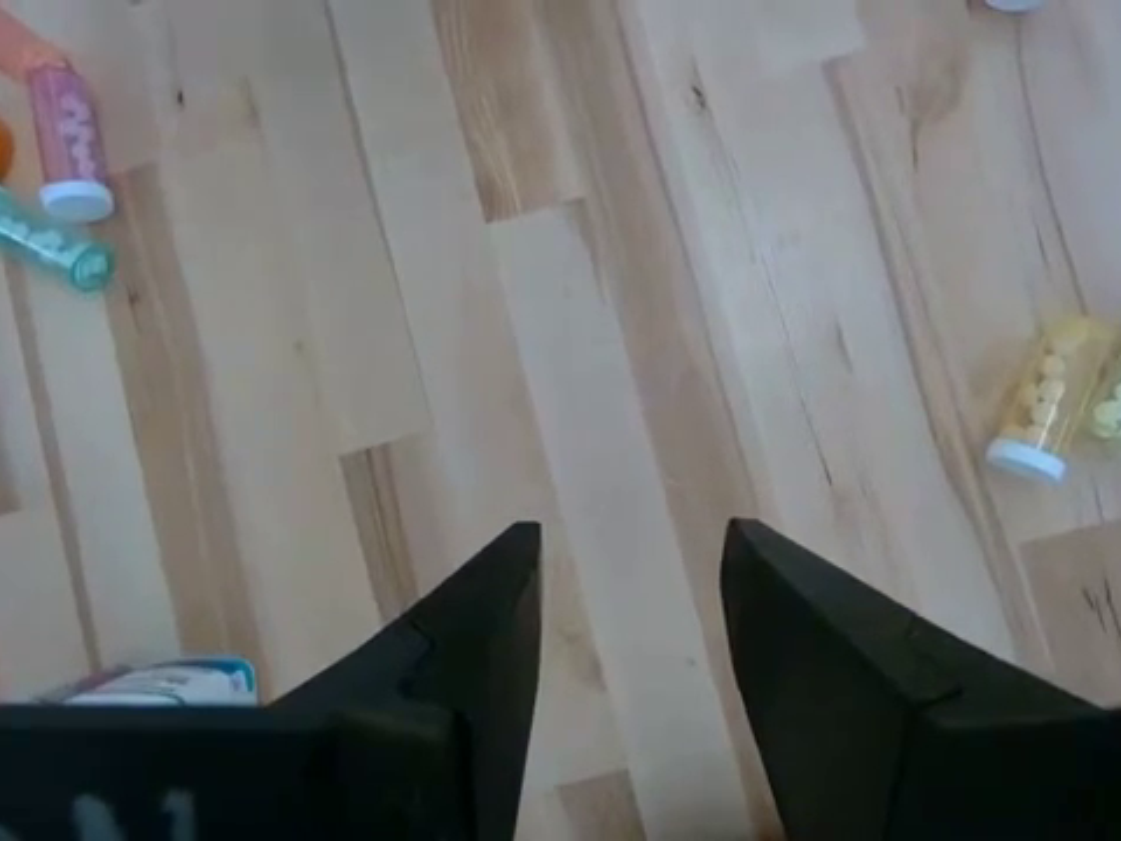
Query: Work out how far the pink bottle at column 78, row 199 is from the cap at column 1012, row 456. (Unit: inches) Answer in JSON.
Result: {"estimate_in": 15.6}
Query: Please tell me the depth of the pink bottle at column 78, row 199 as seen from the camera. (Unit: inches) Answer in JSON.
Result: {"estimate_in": 12.6}
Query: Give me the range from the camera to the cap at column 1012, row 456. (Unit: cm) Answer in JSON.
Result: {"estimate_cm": 28.7}
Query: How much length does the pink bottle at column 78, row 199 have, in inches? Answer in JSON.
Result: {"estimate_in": 2.9}
